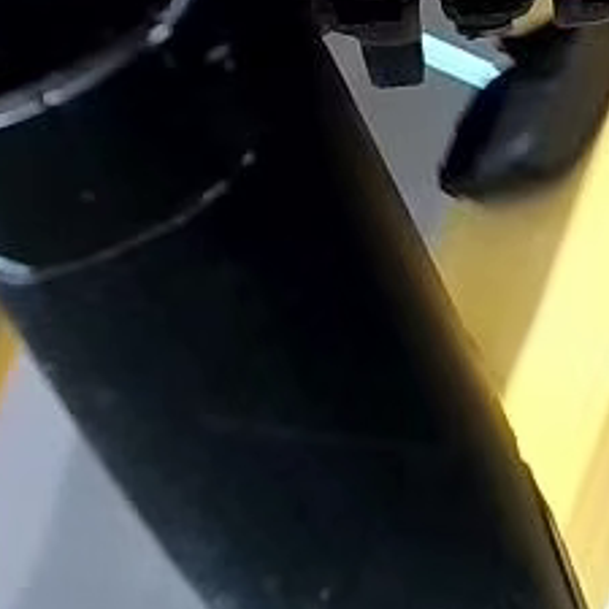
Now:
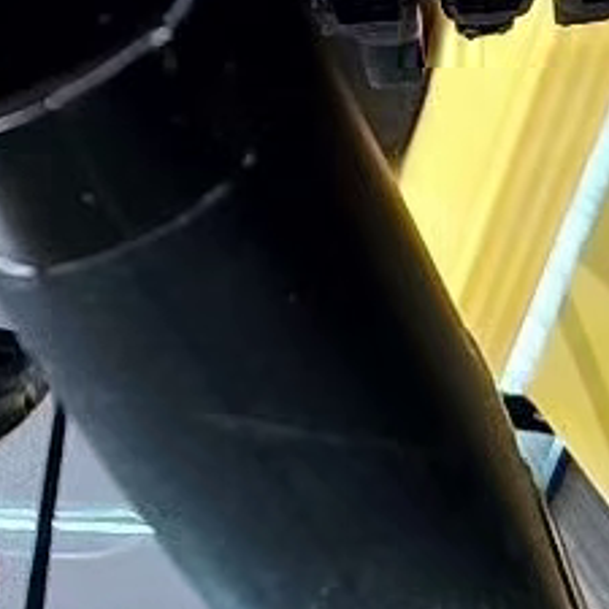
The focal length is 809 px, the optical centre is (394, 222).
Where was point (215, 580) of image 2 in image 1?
on the gripper
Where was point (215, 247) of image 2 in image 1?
on the gripper
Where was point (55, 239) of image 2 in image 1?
on the gripper
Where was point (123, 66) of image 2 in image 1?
on the gripper
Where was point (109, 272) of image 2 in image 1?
on the gripper
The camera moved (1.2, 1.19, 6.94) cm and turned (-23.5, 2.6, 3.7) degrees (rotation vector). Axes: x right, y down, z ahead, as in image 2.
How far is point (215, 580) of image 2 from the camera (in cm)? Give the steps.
Same point in image 1: it moves with the camera, so can't triangulate
Depth by eye: about 7.9 cm
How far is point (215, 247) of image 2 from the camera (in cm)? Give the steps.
Same point in image 1: it moves with the camera, so can't triangulate
Depth by eye: about 6.2 cm
